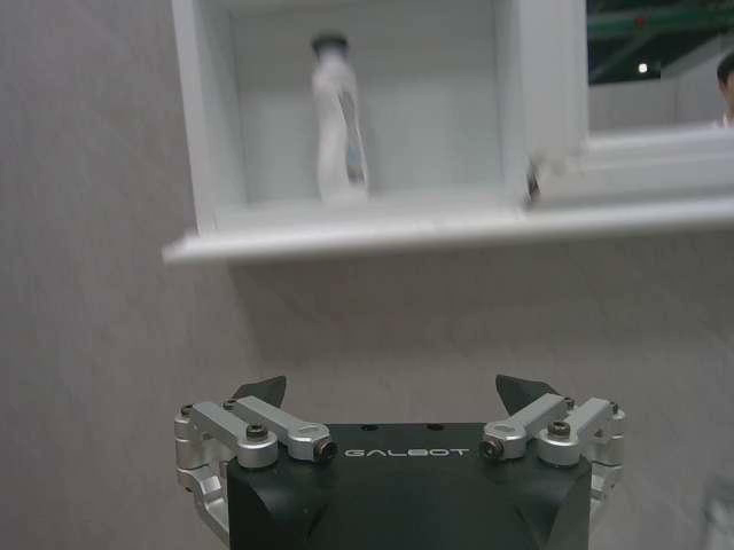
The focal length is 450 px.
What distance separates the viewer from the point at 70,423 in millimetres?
524

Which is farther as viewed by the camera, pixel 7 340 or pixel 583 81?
pixel 7 340

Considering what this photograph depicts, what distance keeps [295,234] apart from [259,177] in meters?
0.133

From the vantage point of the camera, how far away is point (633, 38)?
1.210 ft

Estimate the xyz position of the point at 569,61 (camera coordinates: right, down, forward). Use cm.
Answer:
(15.1, -16.4, 33.5)

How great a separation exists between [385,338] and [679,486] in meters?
0.349

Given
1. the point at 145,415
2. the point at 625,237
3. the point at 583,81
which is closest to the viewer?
the point at 583,81

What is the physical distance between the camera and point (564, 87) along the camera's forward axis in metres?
0.337

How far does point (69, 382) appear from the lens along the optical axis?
52.0 cm

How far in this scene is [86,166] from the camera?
0.495 m

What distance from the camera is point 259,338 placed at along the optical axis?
19.53 inches

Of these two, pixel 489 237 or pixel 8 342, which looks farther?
pixel 8 342

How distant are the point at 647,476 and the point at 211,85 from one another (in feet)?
1.924

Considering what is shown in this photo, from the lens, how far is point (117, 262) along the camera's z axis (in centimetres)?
50.2

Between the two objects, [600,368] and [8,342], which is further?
[8,342]

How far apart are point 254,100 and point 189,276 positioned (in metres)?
0.202

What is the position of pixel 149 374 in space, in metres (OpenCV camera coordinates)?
(-0.250, 0.108, 0.511)

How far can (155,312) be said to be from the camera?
0.504 meters

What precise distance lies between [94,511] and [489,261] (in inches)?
21.47

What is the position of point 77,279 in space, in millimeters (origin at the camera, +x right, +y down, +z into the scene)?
(-331, -1, 507)

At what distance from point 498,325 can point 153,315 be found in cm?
38.0

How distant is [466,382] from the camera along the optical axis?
48.1 cm

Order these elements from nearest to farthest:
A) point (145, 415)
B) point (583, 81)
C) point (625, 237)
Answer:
point (583, 81), point (625, 237), point (145, 415)
